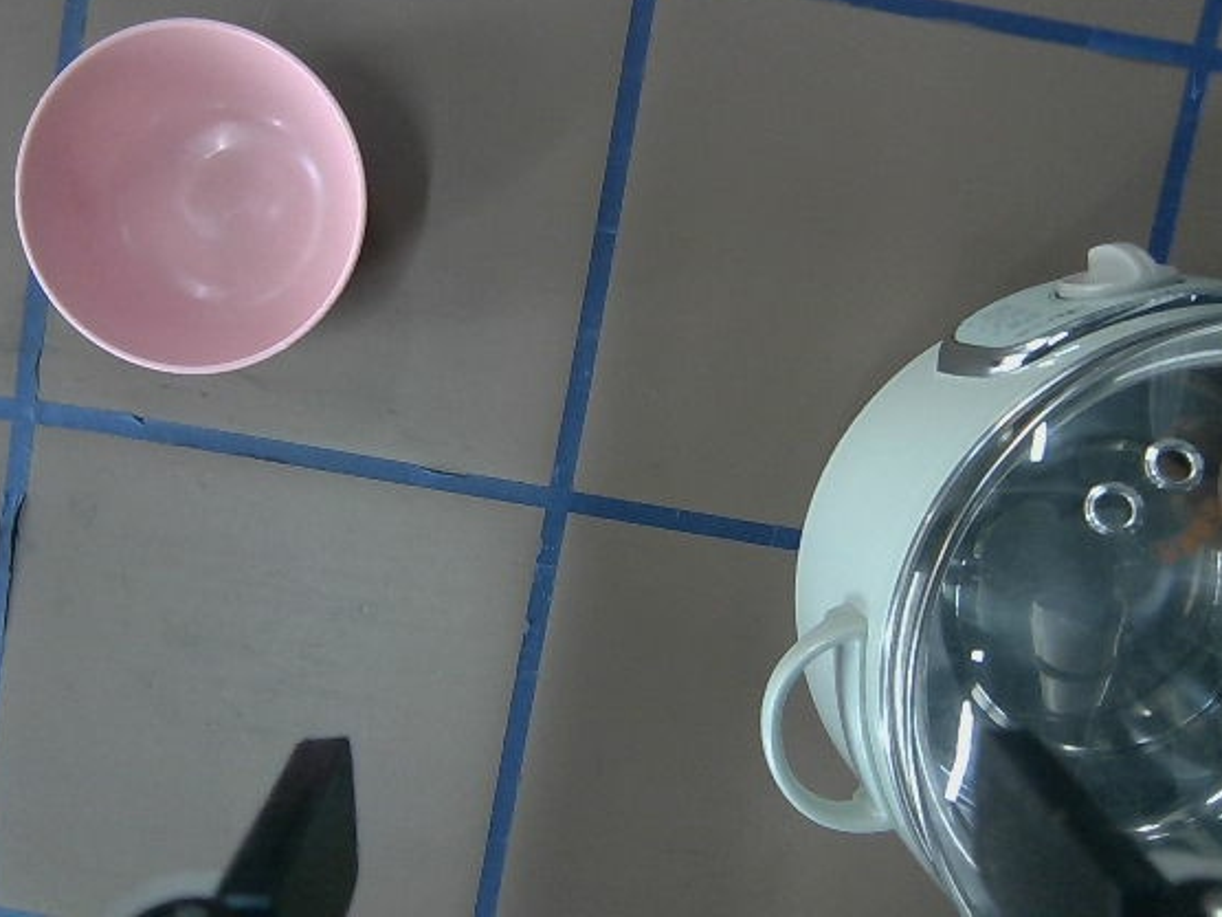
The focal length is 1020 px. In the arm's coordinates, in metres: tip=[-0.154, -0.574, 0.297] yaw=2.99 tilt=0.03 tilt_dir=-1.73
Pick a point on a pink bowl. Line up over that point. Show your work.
Pink bowl: pixel (192, 185)
Going straight down, the gripper lands at: (605, 473)
Gap right in the image ≈ -0.176 m
Gap up in the image ≈ 0.127 m
Image right, in the arm's axes = (cos(yaw), sin(yaw)) = (cos(2.99), sin(2.99)) = (-0.989, 0.151)
Image up, in the arm's axes = (-sin(yaw), cos(yaw)) = (-0.151, -0.989)
Move = gap right × image right + gap up × image up = -0.176 × (-0.989, 0.151) + 0.127 × (-0.151, -0.989) = (0.155, -0.152) m
Goal = tip + move = (-0.154, -0.574) + (0.155, -0.152) = (0.001, -0.726) m
Distance to move = √(0.155² + (-0.152)²) = 0.217 m
Already lined up (within 0.02 m)? 0.217 ≥ 0.02, so no
